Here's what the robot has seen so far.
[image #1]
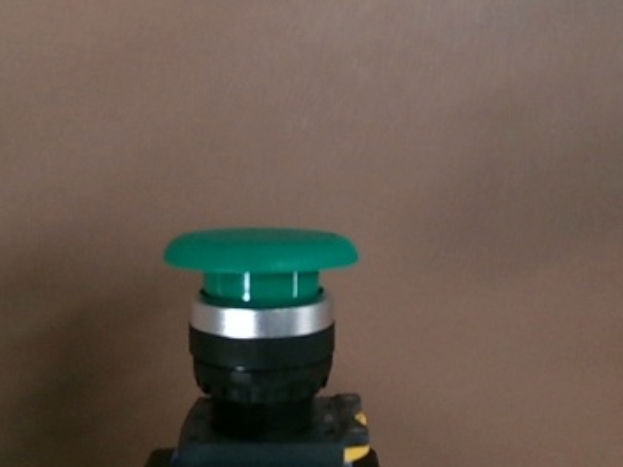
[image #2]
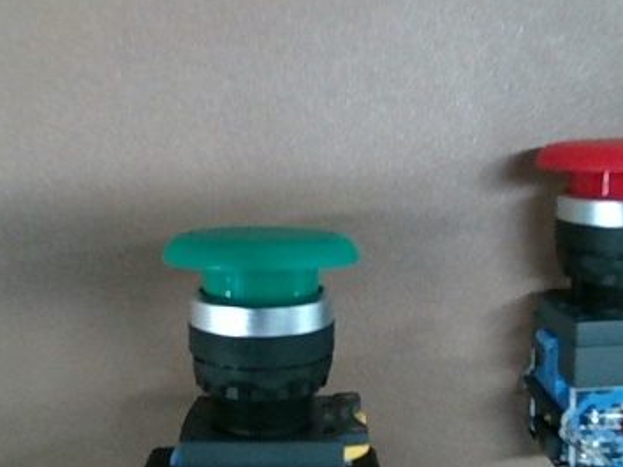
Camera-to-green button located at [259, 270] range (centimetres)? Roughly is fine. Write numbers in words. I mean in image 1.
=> twelve centimetres
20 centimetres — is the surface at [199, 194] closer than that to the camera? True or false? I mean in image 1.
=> false
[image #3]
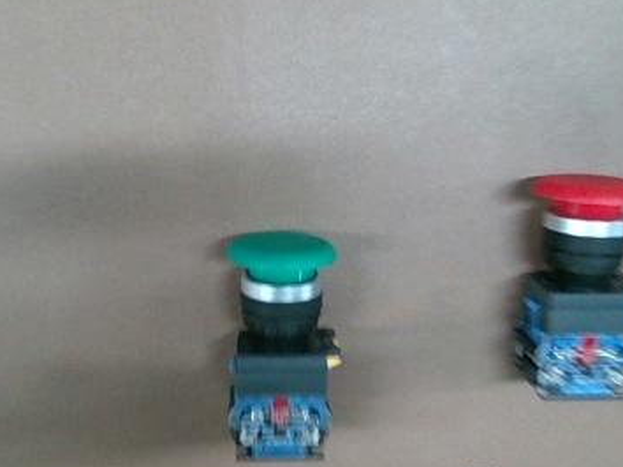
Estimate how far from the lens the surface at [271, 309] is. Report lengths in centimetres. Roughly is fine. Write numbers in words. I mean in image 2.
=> twelve centimetres
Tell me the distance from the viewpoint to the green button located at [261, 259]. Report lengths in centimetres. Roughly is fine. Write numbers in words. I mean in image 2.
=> twelve centimetres
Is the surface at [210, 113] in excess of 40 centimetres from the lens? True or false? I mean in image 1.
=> false
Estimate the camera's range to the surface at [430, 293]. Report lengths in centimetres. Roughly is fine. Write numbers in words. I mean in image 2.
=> seventeen centimetres
